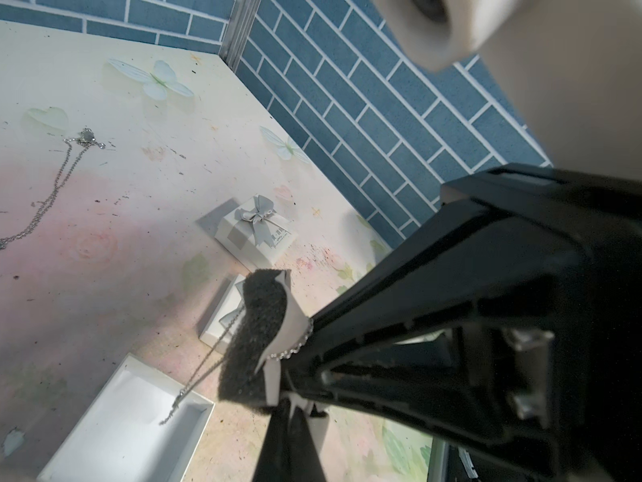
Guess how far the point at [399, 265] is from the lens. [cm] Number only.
8.6
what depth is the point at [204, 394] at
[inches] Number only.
8.2
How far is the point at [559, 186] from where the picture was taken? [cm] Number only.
8.3
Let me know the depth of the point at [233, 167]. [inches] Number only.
15.5
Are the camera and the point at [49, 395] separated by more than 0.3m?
No
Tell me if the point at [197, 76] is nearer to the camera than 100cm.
Yes
